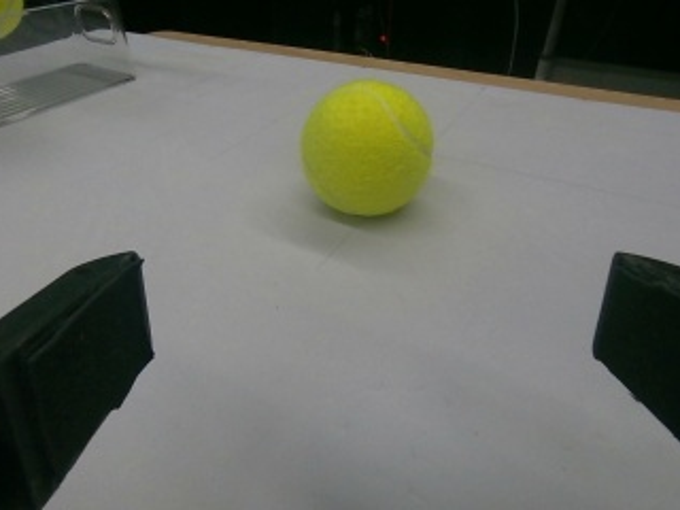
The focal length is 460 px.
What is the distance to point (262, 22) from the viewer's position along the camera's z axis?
52.77 inches

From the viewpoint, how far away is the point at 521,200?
25.8 centimetres

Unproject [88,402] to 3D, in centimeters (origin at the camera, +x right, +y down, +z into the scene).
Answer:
(-3.8, 2.2, 6.9)

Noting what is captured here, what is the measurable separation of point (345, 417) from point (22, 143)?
1.028 feet

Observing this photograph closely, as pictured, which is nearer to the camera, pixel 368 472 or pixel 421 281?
pixel 368 472

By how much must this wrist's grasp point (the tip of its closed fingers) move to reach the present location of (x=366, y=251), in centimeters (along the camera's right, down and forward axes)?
(0.6, -0.8, 11.0)

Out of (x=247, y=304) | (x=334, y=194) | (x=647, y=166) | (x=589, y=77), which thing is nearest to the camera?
(x=247, y=304)

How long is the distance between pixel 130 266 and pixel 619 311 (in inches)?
3.49

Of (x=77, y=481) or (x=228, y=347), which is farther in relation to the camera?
(x=228, y=347)

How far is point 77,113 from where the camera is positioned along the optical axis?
36.4cm

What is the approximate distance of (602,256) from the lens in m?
0.220

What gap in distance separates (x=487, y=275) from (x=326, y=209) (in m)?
0.092

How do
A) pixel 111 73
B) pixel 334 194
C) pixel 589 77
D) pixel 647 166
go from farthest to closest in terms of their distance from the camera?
1. pixel 589 77
2. pixel 111 73
3. pixel 647 166
4. pixel 334 194

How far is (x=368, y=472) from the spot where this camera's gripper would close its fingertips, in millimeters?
65

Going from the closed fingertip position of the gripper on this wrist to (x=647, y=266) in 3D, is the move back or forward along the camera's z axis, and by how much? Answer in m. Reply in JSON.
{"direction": "back", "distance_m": 0.030}

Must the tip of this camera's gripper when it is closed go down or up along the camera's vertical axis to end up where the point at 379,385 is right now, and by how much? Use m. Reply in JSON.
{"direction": "down", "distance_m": 0.040}

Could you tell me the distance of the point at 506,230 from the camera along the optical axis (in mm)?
235

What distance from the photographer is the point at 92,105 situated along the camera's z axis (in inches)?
15.00

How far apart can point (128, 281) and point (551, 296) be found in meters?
0.175

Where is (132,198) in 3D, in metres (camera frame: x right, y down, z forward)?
(-0.119, -0.032, 0.262)

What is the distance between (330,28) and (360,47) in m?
0.331

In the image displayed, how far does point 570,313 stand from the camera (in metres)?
0.191

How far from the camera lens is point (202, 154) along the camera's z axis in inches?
12.06

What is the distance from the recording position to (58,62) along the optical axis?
372 millimetres

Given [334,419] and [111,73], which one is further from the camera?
[111,73]

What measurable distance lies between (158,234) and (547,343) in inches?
7.37

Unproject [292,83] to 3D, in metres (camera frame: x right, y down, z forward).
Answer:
(-0.043, -0.153, 0.413)
